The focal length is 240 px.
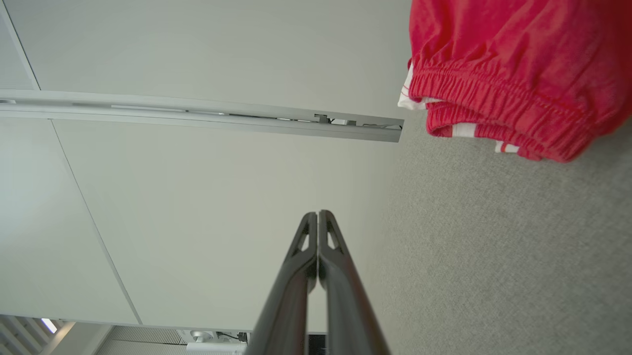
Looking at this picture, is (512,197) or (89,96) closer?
(512,197)

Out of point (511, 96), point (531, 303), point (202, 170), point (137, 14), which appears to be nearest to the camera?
point (511, 96)

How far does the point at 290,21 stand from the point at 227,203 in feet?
1.782

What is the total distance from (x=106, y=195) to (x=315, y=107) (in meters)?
0.727

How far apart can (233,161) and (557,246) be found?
2.367 ft

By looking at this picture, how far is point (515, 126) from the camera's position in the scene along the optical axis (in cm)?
11.2

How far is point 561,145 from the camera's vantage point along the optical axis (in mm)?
102

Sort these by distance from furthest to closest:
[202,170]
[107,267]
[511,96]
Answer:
[107,267]
[202,170]
[511,96]

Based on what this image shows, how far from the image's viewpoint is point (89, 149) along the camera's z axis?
0.700m

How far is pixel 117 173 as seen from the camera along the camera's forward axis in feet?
2.420

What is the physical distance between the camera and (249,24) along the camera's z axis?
0.568 meters

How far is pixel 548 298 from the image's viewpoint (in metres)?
0.132

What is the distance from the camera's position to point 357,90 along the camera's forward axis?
2.113 feet

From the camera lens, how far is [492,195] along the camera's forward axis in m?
0.176

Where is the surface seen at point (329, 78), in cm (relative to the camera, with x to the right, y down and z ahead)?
(3.4, -30.5, 62.9)

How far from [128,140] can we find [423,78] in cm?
81.7

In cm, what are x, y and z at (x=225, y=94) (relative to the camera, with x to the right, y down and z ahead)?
(-24.1, -27.2, 64.5)

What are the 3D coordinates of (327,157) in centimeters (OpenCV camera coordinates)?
(3.3, -11.6, 72.4)

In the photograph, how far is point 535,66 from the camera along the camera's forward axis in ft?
0.322

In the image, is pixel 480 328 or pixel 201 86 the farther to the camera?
pixel 201 86

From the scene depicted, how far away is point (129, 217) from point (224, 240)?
32.4cm

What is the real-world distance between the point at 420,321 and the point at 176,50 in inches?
29.65

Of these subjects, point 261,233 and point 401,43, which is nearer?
point 401,43
